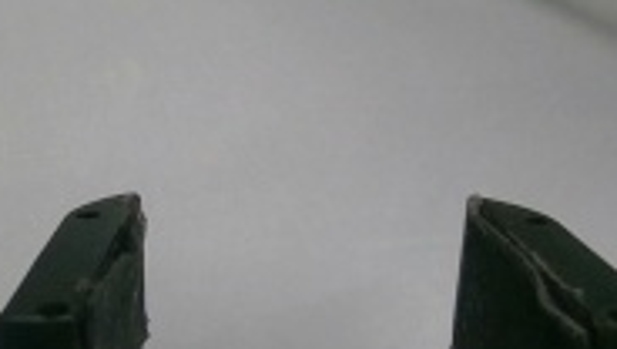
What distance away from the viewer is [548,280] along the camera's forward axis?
73 mm

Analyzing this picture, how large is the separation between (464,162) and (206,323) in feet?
0.310

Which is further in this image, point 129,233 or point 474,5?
point 474,5

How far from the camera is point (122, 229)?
8.9 cm

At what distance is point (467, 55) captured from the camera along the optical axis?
0.247 m

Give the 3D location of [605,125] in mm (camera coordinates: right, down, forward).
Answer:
(93, -15, 242)

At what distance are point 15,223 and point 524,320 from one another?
115mm

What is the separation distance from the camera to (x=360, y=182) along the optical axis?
192mm

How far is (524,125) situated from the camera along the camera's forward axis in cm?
23.0

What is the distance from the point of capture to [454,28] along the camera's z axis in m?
0.257

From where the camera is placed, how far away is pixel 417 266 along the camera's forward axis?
0.581 feet

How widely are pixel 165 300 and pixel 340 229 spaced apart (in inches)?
1.92

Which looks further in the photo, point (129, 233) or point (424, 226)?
point (424, 226)

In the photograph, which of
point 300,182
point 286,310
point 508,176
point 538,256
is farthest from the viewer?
point 508,176

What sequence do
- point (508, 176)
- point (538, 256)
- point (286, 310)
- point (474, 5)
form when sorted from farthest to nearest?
point (474, 5) → point (508, 176) → point (286, 310) → point (538, 256)

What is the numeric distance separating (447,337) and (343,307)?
24 millimetres

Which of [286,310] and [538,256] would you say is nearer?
[538,256]

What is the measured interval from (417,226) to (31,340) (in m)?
0.132

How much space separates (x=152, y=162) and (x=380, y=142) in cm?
6.5

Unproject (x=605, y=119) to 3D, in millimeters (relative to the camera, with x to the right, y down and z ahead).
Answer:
(94, -17, 244)

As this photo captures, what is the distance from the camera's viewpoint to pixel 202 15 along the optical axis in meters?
0.222

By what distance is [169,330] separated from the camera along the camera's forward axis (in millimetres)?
145

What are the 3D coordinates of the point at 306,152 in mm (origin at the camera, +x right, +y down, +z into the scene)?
(-1, -6, 194)
